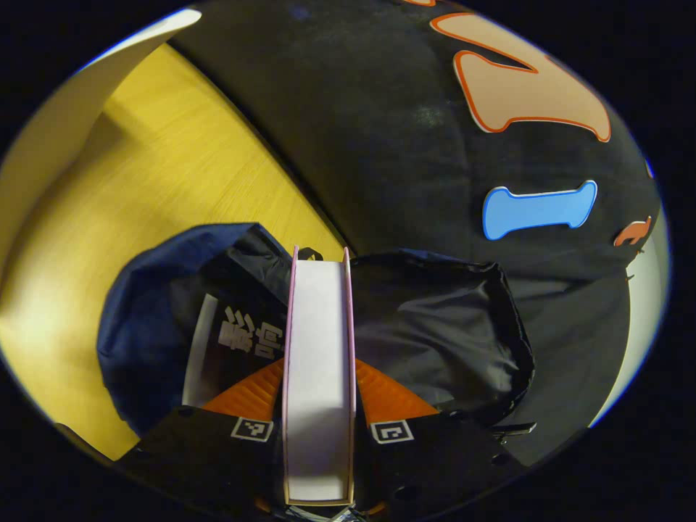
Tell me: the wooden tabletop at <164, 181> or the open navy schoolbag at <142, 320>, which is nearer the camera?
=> The open navy schoolbag is closer.
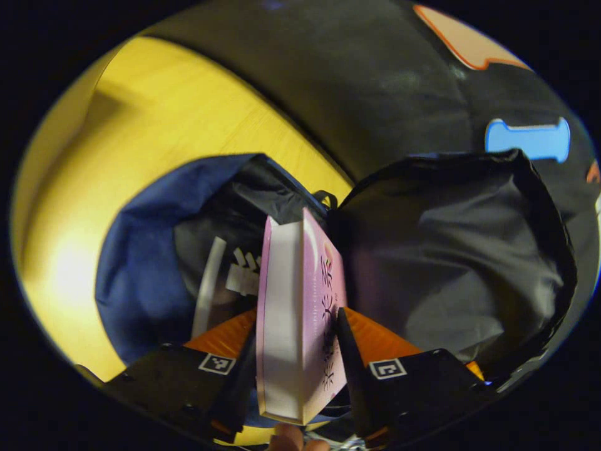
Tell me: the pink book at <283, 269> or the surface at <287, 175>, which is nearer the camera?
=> The pink book at <283, 269> is closer.
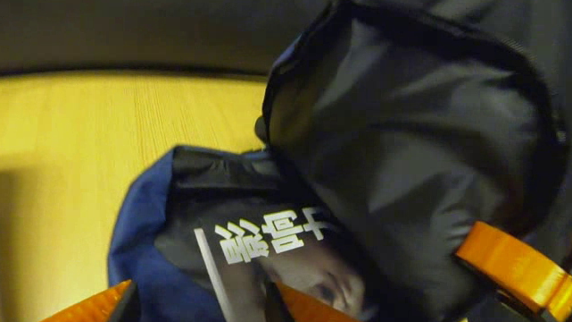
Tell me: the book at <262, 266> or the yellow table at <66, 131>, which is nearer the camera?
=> The book is closer.
